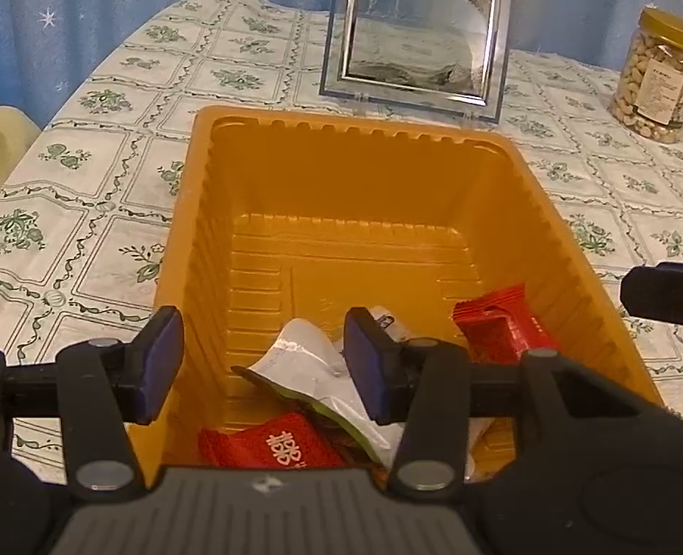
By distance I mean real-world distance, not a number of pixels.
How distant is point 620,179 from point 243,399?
0.41m

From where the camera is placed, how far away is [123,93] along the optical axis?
43.8 centimetres

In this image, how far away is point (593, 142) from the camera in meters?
0.53

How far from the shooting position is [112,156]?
1.218 ft

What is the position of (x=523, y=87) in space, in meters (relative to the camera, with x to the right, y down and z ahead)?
(0.225, -0.219, 0.607)

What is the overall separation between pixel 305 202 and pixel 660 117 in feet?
1.53

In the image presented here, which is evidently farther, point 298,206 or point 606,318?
point 298,206

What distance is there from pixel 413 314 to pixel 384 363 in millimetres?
215

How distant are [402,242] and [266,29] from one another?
39.1cm

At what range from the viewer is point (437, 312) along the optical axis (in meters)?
0.32

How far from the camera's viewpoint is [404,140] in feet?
1.13

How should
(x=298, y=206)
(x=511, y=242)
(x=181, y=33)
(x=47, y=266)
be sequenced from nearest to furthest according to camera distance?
(x=47, y=266)
(x=511, y=242)
(x=298, y=206)
(x=181, y=33)

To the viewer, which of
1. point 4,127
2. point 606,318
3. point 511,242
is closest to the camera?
point 606,318

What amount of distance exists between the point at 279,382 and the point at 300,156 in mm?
162

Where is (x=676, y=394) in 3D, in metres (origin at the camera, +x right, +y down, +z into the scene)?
(0.214, 0.083, 0.299)

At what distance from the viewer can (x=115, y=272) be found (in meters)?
0.30

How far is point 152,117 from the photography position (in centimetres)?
41.8

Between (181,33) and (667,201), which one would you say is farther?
(181,33)

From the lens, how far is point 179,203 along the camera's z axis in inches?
9.93

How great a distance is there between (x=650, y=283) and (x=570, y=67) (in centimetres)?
64.7

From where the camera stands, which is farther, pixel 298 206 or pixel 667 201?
pixel 667 201

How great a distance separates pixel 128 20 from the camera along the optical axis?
2.434ft

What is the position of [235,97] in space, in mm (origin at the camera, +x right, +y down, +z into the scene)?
(-94, -161, 466)
